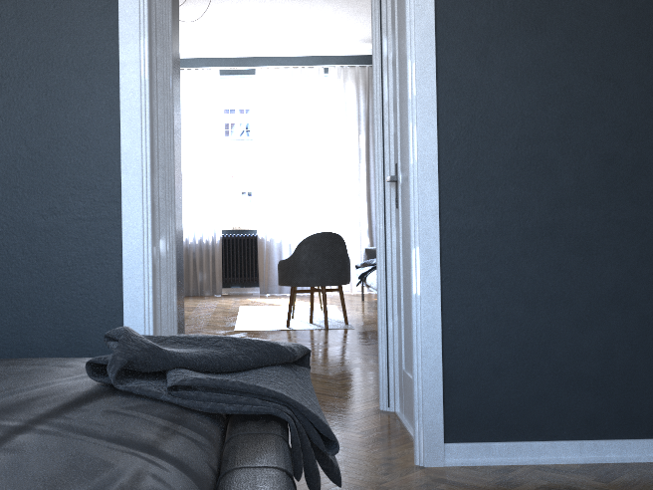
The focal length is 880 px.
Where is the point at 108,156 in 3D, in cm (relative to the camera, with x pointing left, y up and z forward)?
(81, 33, 324)

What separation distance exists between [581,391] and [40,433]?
253 centimetres

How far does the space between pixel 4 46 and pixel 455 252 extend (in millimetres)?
1853

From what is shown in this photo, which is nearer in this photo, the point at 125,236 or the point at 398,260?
the point at 125,236

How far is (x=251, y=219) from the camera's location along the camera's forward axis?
11135 mm

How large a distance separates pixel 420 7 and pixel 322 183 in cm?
748

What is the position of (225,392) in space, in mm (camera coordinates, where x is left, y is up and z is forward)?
(189, -276, 1654)

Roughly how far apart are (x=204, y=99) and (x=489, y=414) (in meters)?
7.95

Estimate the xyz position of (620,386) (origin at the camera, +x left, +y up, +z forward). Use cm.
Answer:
(-110, -53, 341)

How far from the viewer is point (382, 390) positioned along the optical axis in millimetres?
4291

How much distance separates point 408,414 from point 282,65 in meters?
7.60

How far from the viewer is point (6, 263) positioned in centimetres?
322

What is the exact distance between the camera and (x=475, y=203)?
3.35 metres

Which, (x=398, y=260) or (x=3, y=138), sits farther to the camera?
(x=398, y=260)

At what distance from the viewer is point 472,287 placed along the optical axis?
3.35 meters

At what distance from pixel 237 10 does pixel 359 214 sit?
3207 millimetres

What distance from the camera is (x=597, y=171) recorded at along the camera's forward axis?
11.1ft

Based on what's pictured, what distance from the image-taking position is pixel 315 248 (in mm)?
7335

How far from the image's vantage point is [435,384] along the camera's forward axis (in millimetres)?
3323

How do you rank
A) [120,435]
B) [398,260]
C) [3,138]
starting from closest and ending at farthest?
[120,435], [3,138], [398,260]

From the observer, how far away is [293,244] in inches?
424

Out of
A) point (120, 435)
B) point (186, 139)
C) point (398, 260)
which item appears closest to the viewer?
point (120, 435)

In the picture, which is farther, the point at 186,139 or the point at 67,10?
the point at 186,139
